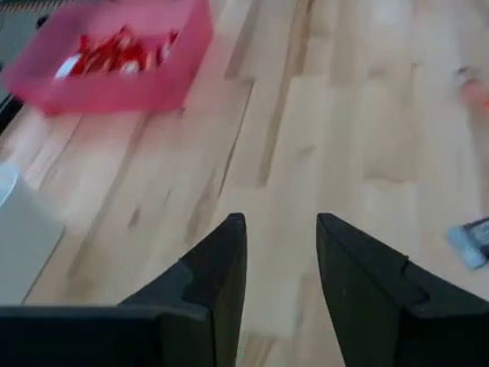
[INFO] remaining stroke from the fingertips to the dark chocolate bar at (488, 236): 135 millimeters
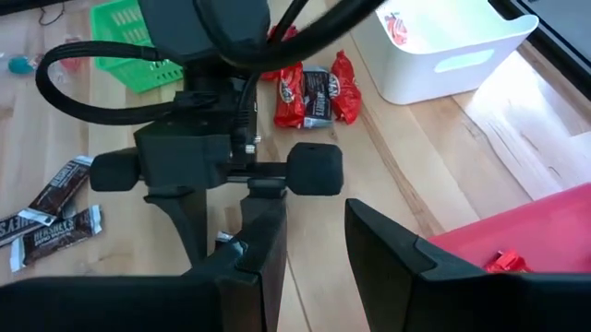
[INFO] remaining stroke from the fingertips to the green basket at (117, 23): 316 millimeters
